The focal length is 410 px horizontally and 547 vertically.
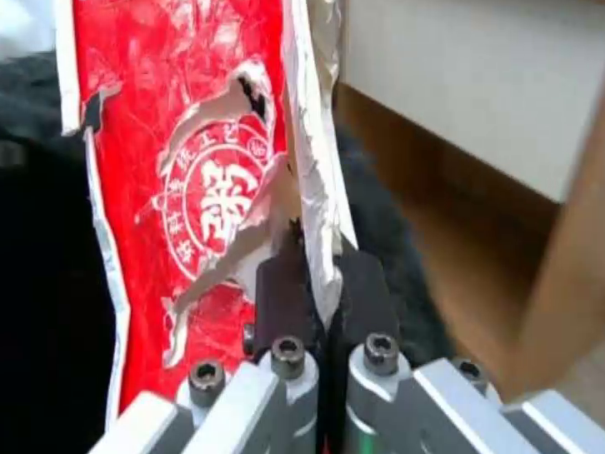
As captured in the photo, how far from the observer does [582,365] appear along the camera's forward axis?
668mm

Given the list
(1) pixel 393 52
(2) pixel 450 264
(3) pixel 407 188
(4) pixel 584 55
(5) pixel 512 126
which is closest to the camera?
(4) pixel 584 55

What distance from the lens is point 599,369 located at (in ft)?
2.187

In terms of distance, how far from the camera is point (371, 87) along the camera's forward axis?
0.637 m

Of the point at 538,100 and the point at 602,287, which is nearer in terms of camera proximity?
the point at 538,100

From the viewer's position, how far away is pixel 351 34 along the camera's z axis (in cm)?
64.1

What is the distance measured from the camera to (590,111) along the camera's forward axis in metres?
0.401

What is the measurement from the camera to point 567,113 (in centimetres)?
41.6

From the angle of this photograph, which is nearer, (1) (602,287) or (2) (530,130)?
(2) (530,130)

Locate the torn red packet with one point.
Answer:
(192,169)

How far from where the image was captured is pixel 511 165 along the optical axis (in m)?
0.482

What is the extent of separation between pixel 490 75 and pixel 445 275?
0.979 feet

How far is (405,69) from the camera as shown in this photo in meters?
0.570

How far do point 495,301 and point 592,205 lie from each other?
220 mm

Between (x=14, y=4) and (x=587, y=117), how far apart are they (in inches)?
23.15

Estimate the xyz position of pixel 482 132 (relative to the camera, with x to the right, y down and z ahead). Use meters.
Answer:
(0.210, -0.083, 0.498)

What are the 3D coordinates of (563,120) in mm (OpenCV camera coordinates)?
(256, -78, 421)

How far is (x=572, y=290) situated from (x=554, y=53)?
9.55 inches
